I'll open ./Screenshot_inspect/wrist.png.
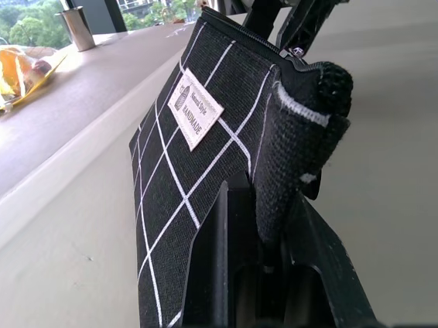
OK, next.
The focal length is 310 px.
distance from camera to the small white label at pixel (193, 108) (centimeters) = 16.3
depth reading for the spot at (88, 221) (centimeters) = 20.1
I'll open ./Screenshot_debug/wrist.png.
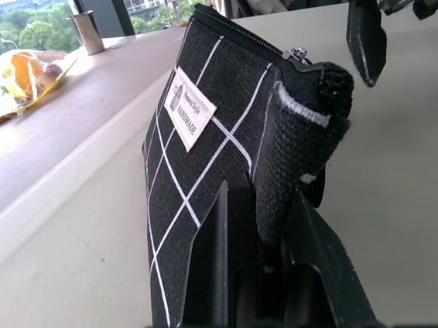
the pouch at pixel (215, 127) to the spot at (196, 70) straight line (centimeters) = 4.3
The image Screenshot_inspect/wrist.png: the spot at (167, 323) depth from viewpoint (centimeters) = 11.2
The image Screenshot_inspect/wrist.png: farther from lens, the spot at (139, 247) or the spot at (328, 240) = spot at (139, 247)
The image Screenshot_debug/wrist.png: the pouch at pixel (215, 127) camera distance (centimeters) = 13.0
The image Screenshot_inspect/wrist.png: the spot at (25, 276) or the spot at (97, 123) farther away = spot at (97, 123)
